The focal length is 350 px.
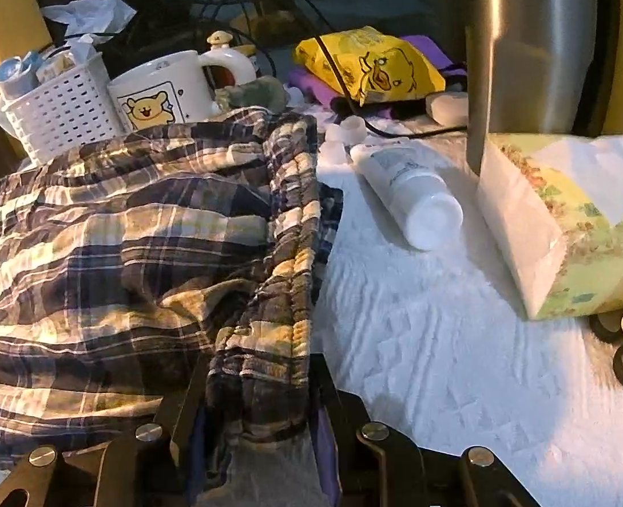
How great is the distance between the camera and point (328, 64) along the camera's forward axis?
28.4 centimetres

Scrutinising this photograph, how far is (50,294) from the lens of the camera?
0.11m

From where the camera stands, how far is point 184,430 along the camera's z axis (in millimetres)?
72

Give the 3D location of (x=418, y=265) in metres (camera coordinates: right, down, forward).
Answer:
(0.054, 0.005, 0.172)

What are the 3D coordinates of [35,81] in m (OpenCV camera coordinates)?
(-0.236, -0.161, 0.213)

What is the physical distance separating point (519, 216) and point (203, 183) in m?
0.14

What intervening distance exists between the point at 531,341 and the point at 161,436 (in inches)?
5.92

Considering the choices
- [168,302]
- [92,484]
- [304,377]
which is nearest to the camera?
[92,484]

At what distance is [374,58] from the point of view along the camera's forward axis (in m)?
0.25

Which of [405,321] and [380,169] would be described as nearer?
[405,321]

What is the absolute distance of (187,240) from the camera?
0.12 metres

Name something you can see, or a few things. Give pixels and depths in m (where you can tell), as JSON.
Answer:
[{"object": "white tube", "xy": [408, 193], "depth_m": 0.166}, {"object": "tissue box", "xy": [591, 222]}, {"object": "white basket", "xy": [62, 113], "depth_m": 0.242}, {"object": "yellow pouch", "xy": [370, 67], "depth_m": 0.252}, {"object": "pants", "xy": [82, 274], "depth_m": 0.114}, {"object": "steel tumbler", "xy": [528, 39]}]

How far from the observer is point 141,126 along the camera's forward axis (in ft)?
0.95

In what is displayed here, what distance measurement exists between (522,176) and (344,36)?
23.0cm

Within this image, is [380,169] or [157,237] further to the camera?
[380,169]

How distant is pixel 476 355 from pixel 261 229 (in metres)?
0.10

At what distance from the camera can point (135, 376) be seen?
0.11m

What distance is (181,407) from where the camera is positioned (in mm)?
81
